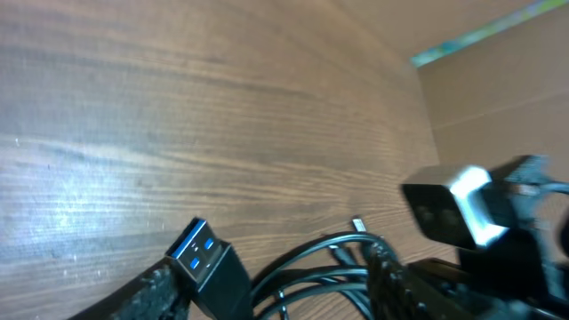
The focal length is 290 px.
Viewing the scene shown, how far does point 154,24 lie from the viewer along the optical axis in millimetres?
290

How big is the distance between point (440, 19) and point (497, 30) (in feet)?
0.66

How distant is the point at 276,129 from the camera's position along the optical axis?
1.259 ft

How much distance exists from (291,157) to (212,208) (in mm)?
140

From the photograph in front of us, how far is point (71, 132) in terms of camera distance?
21.7cm

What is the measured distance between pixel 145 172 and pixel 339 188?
0.29 m

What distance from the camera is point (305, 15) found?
511 mm

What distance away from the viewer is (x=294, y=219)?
14.41 inches

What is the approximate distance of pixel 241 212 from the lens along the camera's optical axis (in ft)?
1.02

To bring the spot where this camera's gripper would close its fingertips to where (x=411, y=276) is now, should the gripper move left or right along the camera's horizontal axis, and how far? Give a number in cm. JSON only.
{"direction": "right", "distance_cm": 3.3}

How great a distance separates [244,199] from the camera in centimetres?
31.7

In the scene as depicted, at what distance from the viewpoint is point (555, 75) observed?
70.7 centimetres

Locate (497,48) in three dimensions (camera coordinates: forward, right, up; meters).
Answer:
(0.798, 0.592, 0.313)

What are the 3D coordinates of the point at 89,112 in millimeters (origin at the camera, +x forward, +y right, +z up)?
(229, -157, 39)

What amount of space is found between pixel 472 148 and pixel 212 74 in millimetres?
791

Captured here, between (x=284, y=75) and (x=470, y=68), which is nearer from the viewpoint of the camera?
(x=284, y=75)

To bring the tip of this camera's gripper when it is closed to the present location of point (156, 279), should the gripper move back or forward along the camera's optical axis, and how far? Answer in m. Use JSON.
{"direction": "back", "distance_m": 0.026}

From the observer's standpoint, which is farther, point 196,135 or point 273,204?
point 273,204

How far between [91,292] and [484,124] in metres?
0.94

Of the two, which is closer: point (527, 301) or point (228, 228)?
point (527, 301)

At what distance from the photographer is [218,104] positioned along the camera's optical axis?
0.32 m

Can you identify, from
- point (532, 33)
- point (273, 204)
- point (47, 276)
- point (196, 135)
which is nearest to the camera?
point (47, 276)

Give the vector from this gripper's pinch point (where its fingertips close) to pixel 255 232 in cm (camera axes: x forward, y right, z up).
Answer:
(22.3, -3.2, -4.5)

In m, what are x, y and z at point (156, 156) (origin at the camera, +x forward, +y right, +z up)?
(0.260, -0.116, 0.004)

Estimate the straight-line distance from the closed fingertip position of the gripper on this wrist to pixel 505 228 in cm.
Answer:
12.2

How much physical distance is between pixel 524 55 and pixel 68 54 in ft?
3.21

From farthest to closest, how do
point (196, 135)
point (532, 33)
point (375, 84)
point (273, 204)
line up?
point (532, 33)
point (375, 84)
point (273, 204)
point (196, 135)
